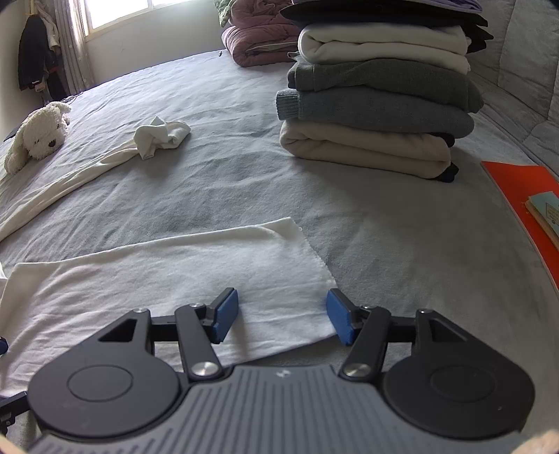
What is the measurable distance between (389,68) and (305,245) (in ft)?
0.58

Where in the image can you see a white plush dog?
[38, 133]

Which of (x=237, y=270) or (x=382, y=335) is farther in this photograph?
(x=237, y=270)

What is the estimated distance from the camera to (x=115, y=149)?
0.32 m

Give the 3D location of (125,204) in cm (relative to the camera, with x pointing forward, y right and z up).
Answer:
(24.2, -16.6, 2.9)

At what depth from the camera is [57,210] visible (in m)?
0.25

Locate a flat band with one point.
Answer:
(175, 272)

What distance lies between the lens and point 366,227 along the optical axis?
0.655ft

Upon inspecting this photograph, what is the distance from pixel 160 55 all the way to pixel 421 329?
259.2cm

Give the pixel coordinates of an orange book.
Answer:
(517, 189)

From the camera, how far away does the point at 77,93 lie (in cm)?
159.5

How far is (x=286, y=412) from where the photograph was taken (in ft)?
0.14

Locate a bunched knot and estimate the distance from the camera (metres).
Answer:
(161, 136), 0.297 metres

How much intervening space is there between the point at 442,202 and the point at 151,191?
0.981 feet

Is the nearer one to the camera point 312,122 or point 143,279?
point 143,279

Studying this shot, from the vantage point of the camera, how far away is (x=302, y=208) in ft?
0.72

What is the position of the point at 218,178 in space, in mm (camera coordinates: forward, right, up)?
(259, -64, 55)

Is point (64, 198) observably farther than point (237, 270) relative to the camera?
Yes

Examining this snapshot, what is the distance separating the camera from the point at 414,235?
7.47 inches

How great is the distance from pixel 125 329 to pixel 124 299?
0.11 metres

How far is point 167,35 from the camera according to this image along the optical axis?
164.3 cm
